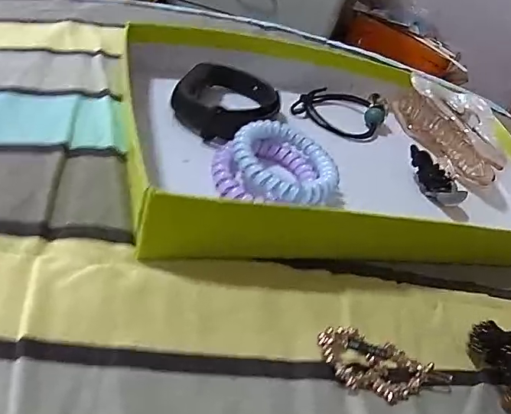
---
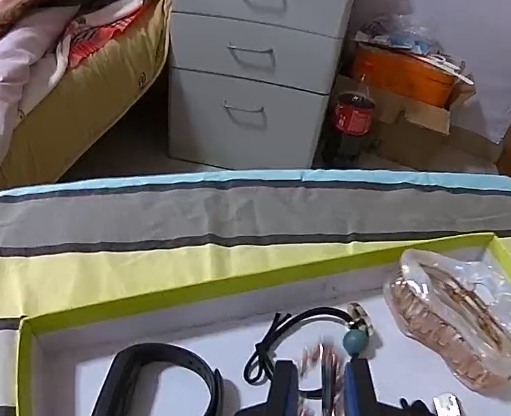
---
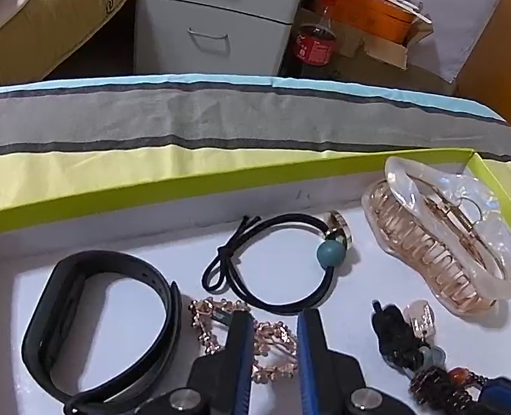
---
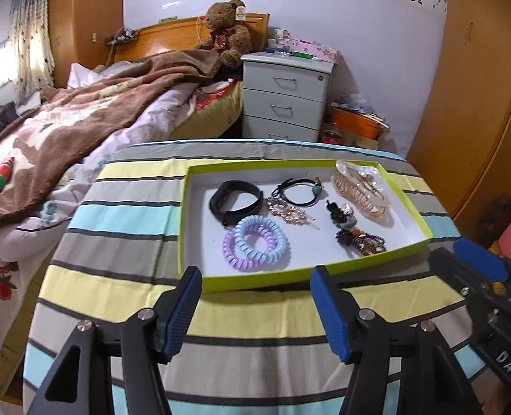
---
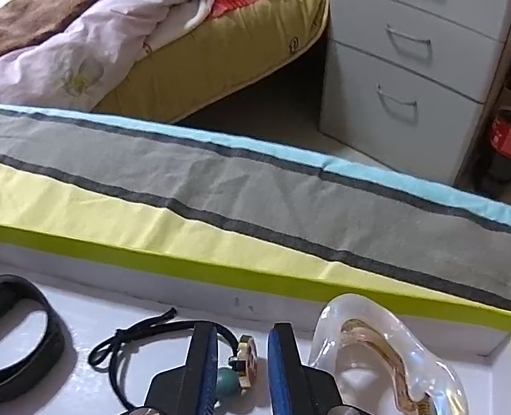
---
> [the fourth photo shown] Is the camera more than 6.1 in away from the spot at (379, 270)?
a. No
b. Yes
b.
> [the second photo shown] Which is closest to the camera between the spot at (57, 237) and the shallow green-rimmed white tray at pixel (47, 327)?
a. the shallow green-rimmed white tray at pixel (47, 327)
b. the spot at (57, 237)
a.
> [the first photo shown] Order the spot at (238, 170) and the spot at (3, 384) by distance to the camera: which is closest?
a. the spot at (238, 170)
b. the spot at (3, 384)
b.
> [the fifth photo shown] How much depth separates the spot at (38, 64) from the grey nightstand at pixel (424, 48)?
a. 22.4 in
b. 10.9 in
b.
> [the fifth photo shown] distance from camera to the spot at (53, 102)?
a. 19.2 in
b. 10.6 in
a.
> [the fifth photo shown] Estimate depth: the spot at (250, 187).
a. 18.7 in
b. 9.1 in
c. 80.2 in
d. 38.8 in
b.
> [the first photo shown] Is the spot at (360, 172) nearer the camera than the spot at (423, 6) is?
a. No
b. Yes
b.
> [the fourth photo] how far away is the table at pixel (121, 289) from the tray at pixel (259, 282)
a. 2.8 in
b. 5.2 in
b.
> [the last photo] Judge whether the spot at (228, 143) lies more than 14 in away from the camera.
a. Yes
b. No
b.
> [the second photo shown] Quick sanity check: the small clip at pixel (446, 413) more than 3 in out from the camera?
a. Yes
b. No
a.
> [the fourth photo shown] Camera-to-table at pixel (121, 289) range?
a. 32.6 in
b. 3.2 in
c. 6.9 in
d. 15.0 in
c.
